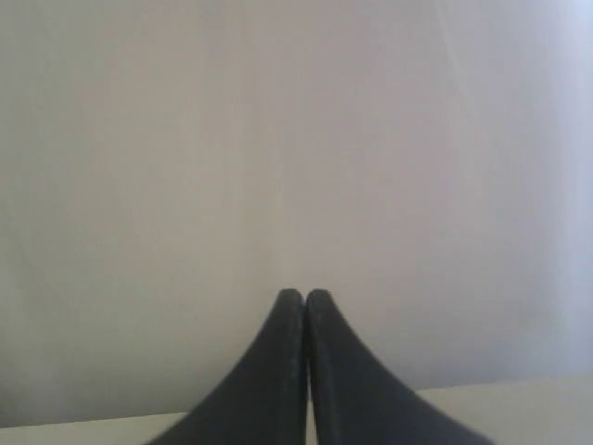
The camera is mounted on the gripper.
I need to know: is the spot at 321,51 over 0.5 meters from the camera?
yes
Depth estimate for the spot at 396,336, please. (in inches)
33.1 inches
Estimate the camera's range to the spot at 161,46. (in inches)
28.2 inches
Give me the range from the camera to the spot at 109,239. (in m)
0.822 meters
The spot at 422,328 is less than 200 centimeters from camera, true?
yes
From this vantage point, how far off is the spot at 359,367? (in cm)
8.4 centimeters
